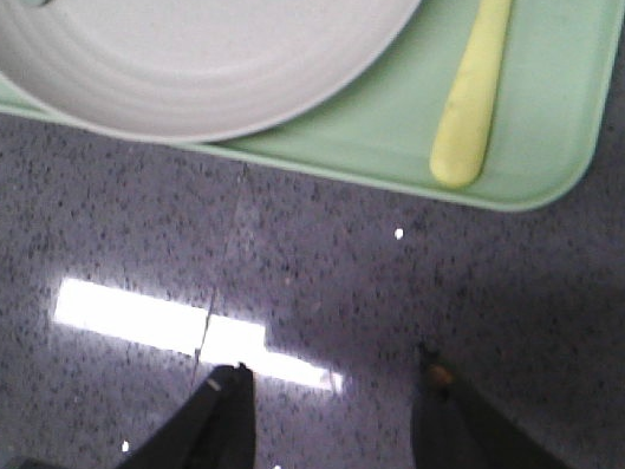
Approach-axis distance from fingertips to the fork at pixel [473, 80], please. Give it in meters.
About 0.162 meters.
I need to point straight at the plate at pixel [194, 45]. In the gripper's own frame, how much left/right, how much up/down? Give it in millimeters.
It's 62 millimeters left and 62 millimeters up in the gripper's frame.
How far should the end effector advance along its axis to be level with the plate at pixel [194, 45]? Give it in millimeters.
Roughly 184 millimeters.
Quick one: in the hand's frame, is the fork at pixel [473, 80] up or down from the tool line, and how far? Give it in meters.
The gripper's vertical error to the fork at pixel [473, 80], expressed in its own frame, is 0.049 meters up.
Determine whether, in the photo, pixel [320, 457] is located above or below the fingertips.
Pixel [320, 457] appears below the fingertips in the photo.
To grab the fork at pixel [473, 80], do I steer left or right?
right
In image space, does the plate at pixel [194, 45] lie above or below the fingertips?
In the picture, the plate at pixel [194, 45] is above the fingertips.
